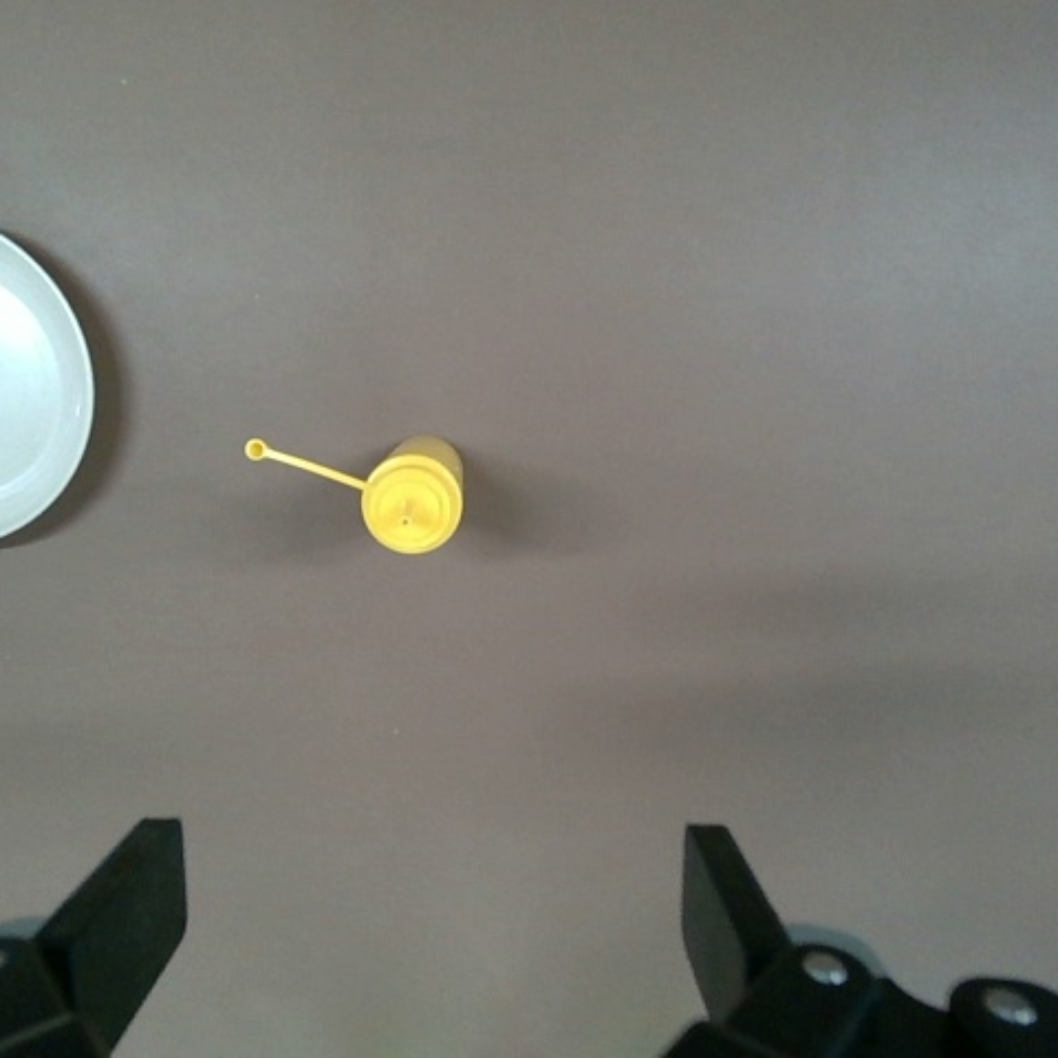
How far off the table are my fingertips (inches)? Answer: 15.2 inches.
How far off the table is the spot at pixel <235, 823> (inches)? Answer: 0.0 inches.
